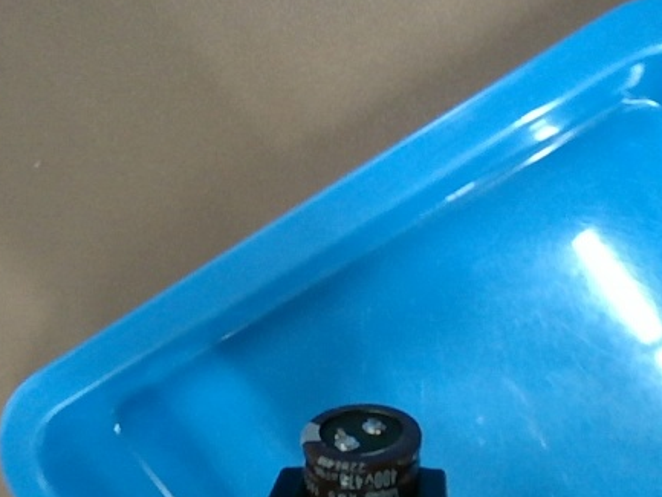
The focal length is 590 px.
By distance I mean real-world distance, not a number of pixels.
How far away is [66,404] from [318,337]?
0.261 ft

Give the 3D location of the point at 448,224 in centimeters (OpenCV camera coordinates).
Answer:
(3.7, -0.8, 18.4)

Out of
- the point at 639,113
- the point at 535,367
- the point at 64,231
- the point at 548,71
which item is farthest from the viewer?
the point at 64,231

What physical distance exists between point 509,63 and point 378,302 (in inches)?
3.26

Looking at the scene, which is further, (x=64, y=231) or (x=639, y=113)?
(x=64, y=231)

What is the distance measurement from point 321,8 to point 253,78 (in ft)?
0.096

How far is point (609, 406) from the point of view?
7.35 inches

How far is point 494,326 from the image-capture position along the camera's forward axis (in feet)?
0.616

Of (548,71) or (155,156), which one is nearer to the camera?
(548,71)

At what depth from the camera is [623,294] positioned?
0.179 m

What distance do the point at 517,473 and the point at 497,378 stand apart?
0.037m

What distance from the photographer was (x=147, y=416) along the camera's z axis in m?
0.214

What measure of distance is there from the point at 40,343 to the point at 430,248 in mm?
143

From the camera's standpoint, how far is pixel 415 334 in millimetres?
193

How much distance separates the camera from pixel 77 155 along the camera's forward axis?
0.204 m

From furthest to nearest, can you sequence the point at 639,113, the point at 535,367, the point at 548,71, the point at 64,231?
the point at 64,231 → the point at 535,367 → the point at 639,113 → the point at 548,71

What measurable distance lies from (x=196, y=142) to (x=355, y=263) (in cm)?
6.3

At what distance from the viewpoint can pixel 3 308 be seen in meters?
0.220

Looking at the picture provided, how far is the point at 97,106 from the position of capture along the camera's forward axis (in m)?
0.200

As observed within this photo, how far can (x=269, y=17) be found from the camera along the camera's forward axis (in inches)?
7.27

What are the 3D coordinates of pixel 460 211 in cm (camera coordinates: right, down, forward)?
(4.1, -1.1, 18.3)

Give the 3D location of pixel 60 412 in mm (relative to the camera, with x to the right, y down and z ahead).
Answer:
(-83, 51, 188)

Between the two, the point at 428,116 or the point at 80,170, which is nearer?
the point at 428,116
